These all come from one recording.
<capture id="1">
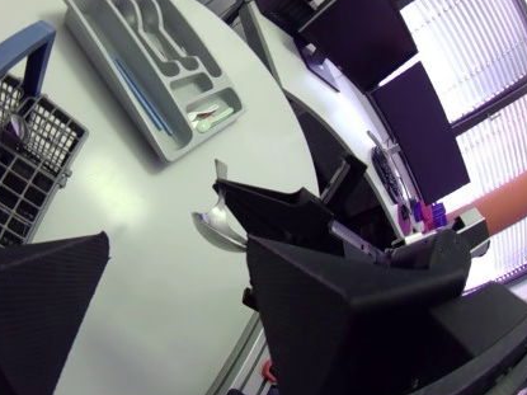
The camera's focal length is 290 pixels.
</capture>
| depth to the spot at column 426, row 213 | 190.6 centimetres |
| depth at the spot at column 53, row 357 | 5.7 centimetres |
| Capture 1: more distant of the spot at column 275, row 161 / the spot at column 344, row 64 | the spot at column 344, row 64 |
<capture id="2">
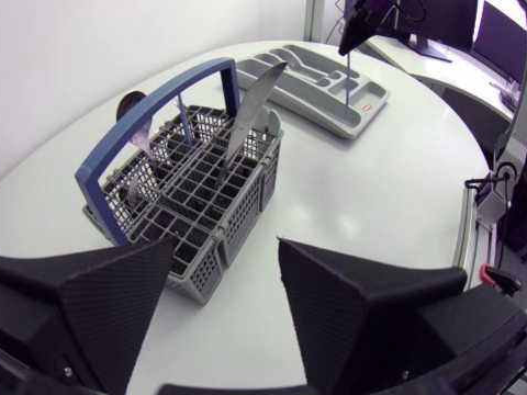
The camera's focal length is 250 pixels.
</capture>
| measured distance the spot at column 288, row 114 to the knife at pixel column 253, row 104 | 37.0 centimetres |
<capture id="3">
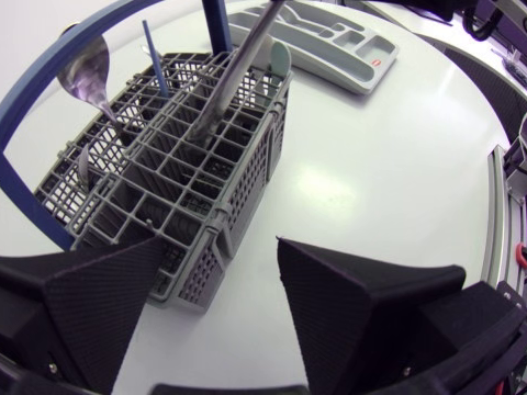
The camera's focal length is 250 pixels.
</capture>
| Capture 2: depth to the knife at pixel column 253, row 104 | 18.2 centimetres |
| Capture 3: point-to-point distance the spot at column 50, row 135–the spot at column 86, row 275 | 46.5 centimetres |
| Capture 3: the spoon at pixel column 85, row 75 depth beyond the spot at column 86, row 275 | 6.8 centimetres |
